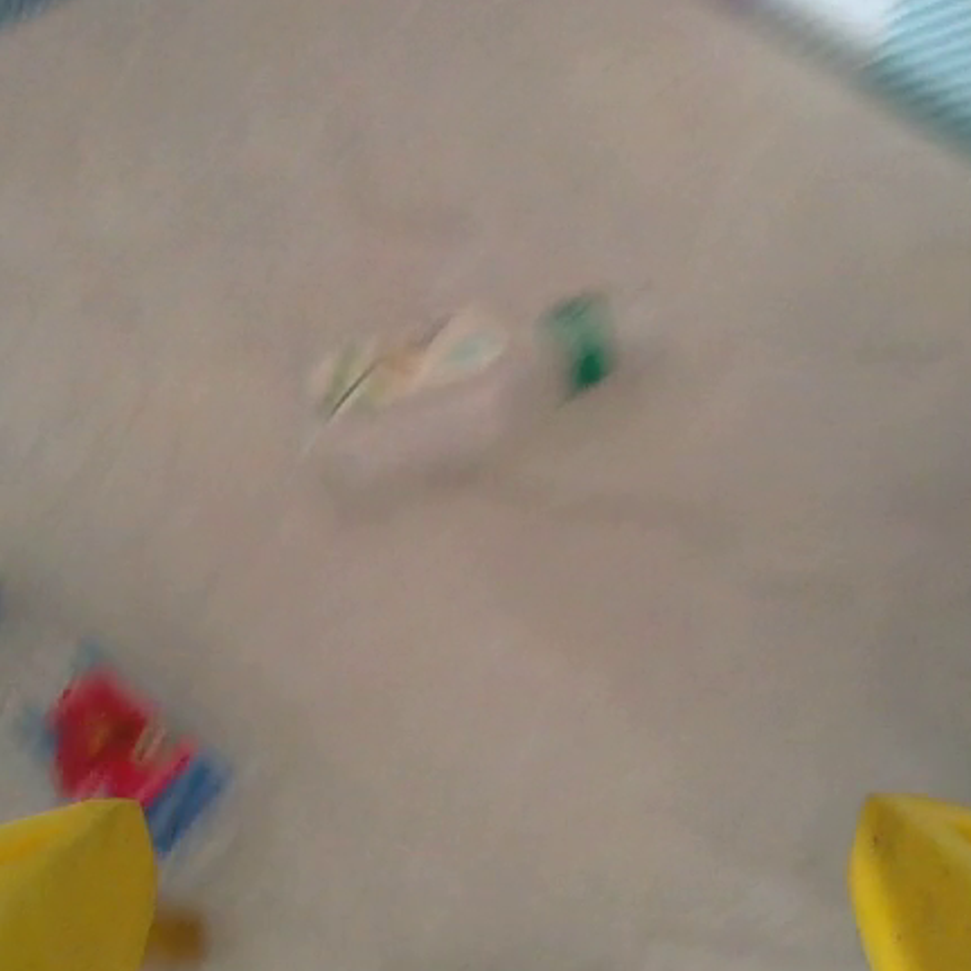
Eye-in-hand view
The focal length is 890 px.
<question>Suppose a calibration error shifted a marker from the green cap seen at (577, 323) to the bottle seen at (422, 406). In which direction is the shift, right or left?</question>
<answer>left</answer>
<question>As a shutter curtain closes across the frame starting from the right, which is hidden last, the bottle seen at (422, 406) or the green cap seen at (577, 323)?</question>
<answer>the bottle</answer>
